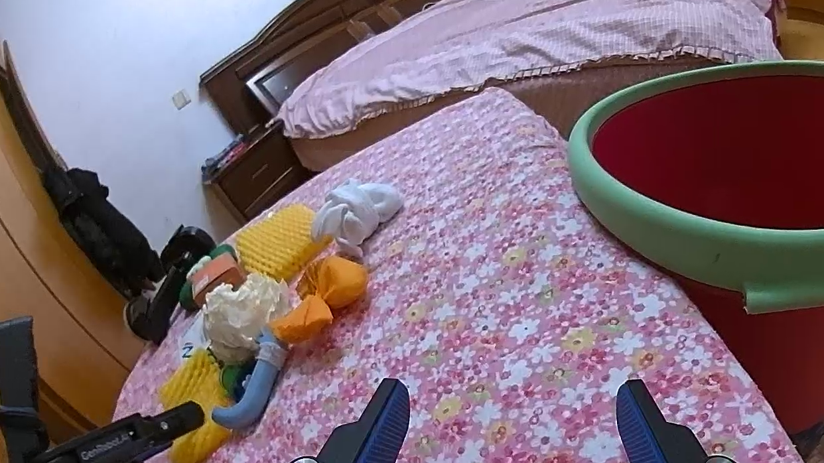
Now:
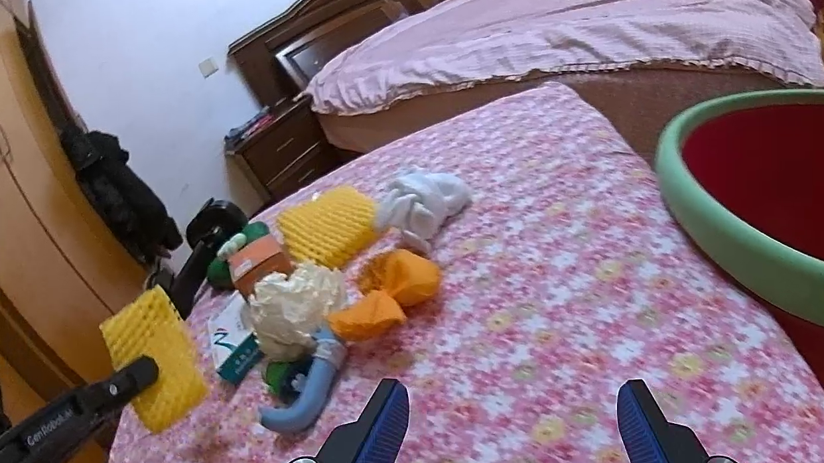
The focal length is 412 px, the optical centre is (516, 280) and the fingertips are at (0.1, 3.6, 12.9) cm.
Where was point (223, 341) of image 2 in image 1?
[189, 353]
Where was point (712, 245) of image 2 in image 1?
[610, 220]
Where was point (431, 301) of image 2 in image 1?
[360, 301]
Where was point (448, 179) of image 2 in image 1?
[379, 188]
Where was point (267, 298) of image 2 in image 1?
[215, 306]
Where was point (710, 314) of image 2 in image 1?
[608, 288]
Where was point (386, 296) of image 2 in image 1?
[318, 299]
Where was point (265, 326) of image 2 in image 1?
[215, 332]
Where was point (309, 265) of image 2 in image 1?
[255, 276]
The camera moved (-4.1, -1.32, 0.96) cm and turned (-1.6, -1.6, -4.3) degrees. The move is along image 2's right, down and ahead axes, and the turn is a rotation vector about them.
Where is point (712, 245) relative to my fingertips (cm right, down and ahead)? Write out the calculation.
Same point in image 1: (610, 220)
Lens distortion: too large to triangulate
Depth by eye: about 18.2 cm
Right of the camera: about 9.4 cm
Down from the camera: about -1.7 cm
From the fingertips = (right, down, depth) - fingertips = (9.4, -1.7, 18.2) - (0.1, 3.6, 12.9) = (9.3, -5.3, 5.3) cm
If I closed now, would that point be between the fingertips? no
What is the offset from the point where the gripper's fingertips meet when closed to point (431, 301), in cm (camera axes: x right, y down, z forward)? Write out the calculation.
Same point in image 1: (360, 301)
Lens distortion: too large to triangulate
Depth by eye: about 23.5 cm
Right of the camera = (x - centre x) * depth / focal length = (431 - 516) * 23.5 / 412 = -4.8 cm
Down from the camera = (y - centre y) * depth / focal length = (301 - 280) * 23.5 / 412 = 1.2 cm
From the fingertips = (right, down, depth) - fingertips = (-4.8, 1.2, 23.5) - (0.1, 3.6, 12.9) = (-4.9, -2.4, 10.6) cm
If I closed now, would that point be between the fingertips? no
